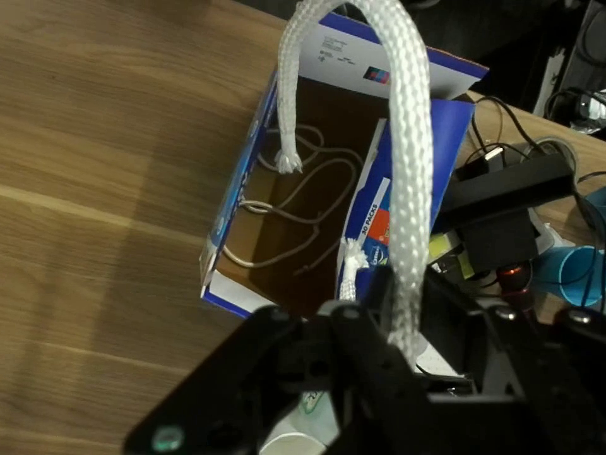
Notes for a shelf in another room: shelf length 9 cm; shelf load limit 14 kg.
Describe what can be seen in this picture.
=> An open cardboard box with blue and white outer sides sits on a wood-grain surface, with a thin pale cord lying inside it. A thick white braided rope arches over the box, and dark gripper parts fill the bottom of the view. To the right are black cables, dark objects and a blue cup-like container.
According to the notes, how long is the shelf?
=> The shelf is 9 cm long.
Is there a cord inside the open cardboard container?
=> Yes, a thin pale cord lies inside it.
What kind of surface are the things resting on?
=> A brown wood-grain surface.
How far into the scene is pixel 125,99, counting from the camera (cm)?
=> approx. 54.5 centimeters
